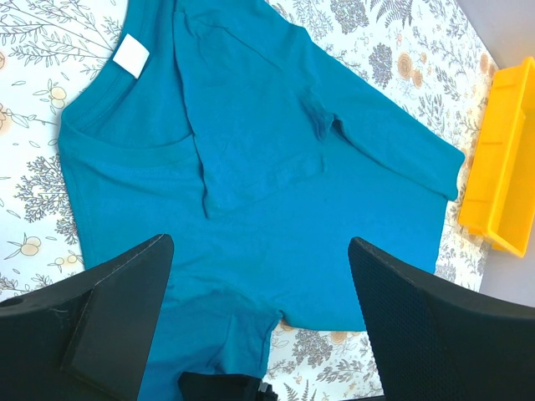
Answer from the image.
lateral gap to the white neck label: 11 cm left
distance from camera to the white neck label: 27 cm
